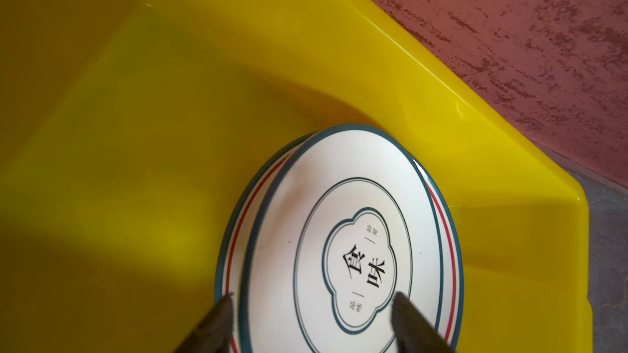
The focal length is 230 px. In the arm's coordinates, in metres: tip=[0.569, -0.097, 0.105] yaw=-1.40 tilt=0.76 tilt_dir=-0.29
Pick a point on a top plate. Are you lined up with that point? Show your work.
Top plate: pixel (288, 240)
Spot straight below the gripper: (283, 285)
Gap right in the picture ≈ 0.002 m
Gap up in the picture ≈ 0.022 m
Picture right, in the arm's axes = (cos(yaw), sin(yaw)) = (cos(-1.40), sin(-1.40)) = (0.170, -0.985)
Picture up, in the arm's axes = (-sin(yaw), cos(yaw)) = (0.985, 0.170)
Move = gap right × picture right + gap up × picture up = 0.002 × (0.170, -0.985) + 0.022 × (0.985, 0.170) = (0.022, 0.002) m
Target = tip + move = (0.569, -0.097) + (0.022, 0.002) = (0.591, -0.095) m
Distance to move = √(0.022² + 0.002²) = 0.022 m
Lined up (within 0.02 m)? 0.022 ≥ 0.02, so no
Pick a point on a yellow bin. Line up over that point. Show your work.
Yellow bin: pixel (154, 118)
Spot straight below the gripper: (283, 285)
Gap right in the picture ≈ -0.078 m
Gap up in the picture ≈ 0.097 m
Picture right, in the arm's axes = (cos(yaw), sin(yaw)) = (cos(-1.40), sin(-1.40)) = (0.170, -0.985)
Picture up, in the arm's axes = (-sin(yaw), cos(yaw)) = (0.985, 0.170)
Move = gap right × picture right + gap up × picture up = -0.078 × (0.170, -0.985) + 0.097 × (0.985, 0.170) = (0.082, 0.093) m
Target = tip + move = (0.569, -0.097) + (0.082, 0.093) = (0.651, -0.004) m
Distance to move = √(0.082² + 0.093²) = 0.124 m
Lined up before moving (within 0.02 m)? 0.124 ≥ 0.02, so no
